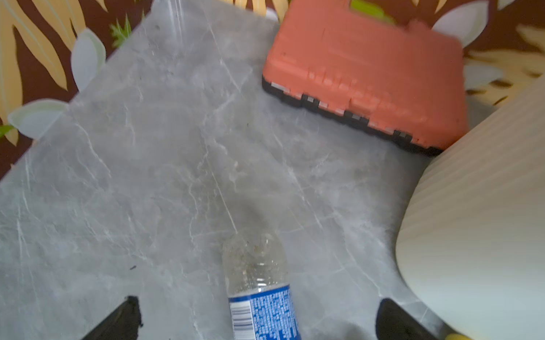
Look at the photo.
Prompt: What's the distance to the blue-labelled bottle at pixel 262,323 from the camera position? Reply in plain English.
Response: Its depth is about 18.5 cm.

Prompt: Depth of the surface at 263,171 minus depth of the surface at 485,226? Reply in plain English.
Response: About 11.7 cm further away.

Prompt: Which one's further back, the grey table at pixel 135,187 or the surface at 131,324? Reply in plain English.
Response: The grey table at pixel 135,187, I'd say.

Prompt: How far off is the surface at 221,63 from whoever took this picture? Reply in plain English.
Response: 36.5 cm.

